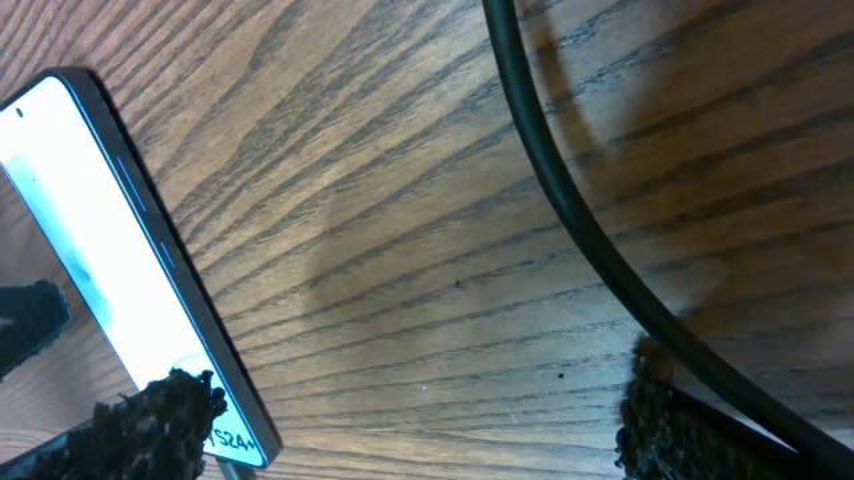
How do I reposition the tool tip sideways and up or down so it's aimed at the phone? left 0.12 m, up 0.03 m
What's the approach distance from the fingertips to the phone? around 0.07 m
